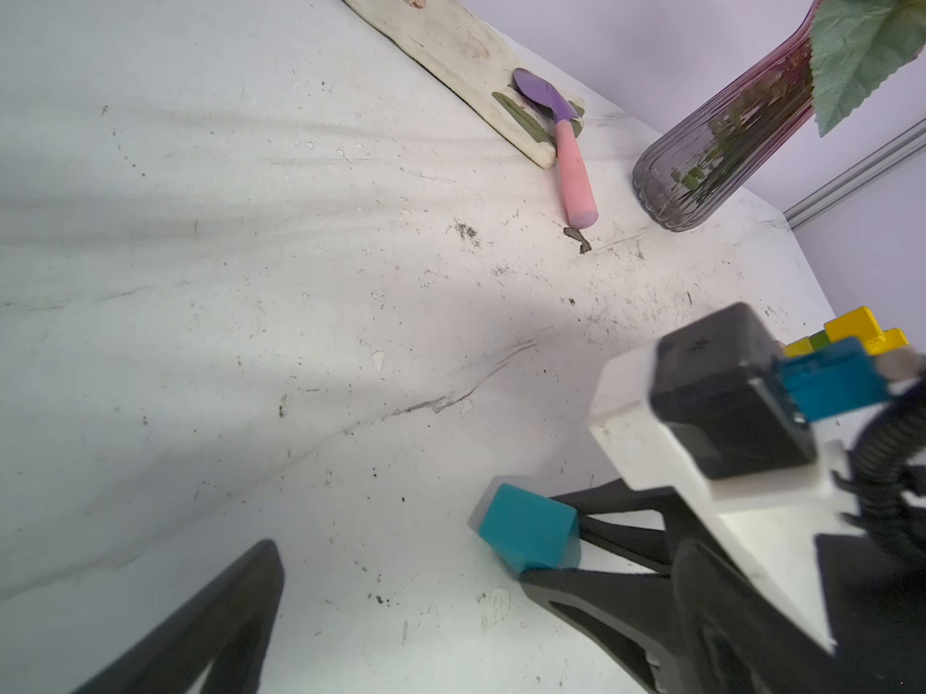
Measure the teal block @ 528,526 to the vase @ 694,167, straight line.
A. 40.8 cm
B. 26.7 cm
A

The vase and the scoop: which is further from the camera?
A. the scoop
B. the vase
B

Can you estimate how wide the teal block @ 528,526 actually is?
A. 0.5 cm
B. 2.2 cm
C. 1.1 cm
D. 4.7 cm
D

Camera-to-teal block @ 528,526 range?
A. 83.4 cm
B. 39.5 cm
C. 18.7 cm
C

